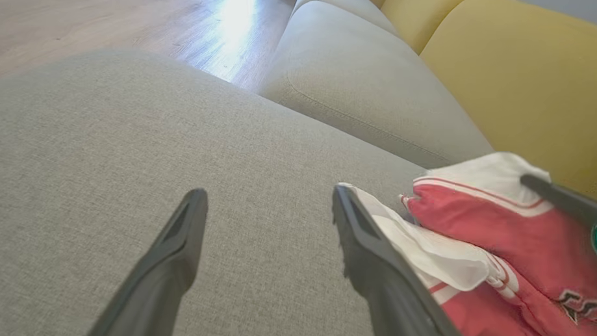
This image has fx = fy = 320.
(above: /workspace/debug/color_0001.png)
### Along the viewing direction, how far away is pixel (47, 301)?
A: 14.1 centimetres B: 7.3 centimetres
A

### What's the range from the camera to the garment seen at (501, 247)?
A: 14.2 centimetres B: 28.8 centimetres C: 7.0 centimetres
B

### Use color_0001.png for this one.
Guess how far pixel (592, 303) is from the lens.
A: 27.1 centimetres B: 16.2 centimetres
A

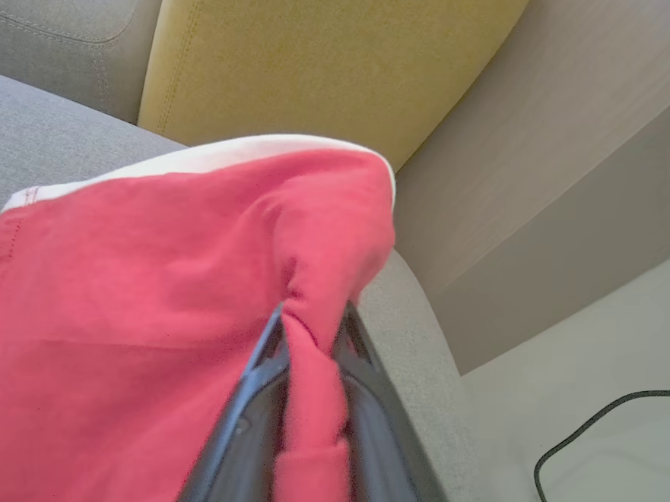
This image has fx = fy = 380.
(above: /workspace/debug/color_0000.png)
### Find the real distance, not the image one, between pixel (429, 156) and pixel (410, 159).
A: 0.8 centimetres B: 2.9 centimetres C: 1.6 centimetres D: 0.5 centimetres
B

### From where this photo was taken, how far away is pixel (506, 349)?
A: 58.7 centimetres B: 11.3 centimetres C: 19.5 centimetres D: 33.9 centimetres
A

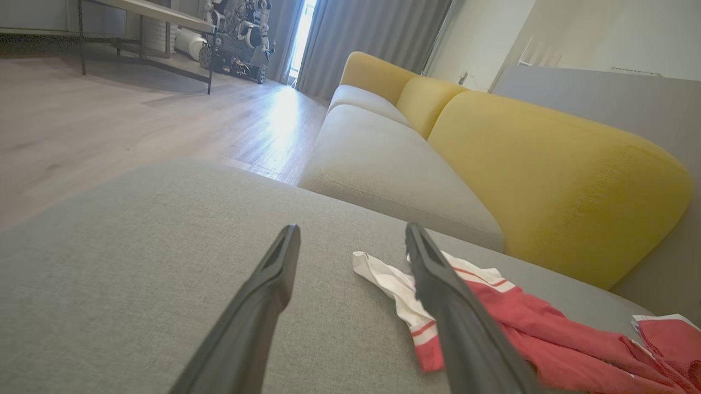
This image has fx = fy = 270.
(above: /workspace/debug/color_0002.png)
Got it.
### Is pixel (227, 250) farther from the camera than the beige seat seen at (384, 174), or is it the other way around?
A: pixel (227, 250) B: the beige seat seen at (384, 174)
B

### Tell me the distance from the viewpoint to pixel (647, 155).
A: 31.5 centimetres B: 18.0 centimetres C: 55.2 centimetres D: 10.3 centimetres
C

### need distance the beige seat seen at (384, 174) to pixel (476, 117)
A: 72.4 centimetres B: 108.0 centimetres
A

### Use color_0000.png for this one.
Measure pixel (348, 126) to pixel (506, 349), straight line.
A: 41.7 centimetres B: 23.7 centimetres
A

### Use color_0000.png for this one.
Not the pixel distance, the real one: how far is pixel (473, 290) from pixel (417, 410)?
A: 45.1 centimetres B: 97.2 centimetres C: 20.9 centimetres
C

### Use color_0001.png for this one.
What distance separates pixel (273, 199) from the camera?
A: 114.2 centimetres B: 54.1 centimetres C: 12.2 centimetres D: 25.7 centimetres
D

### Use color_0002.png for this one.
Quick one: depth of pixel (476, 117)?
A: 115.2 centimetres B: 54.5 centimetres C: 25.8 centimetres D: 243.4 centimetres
A

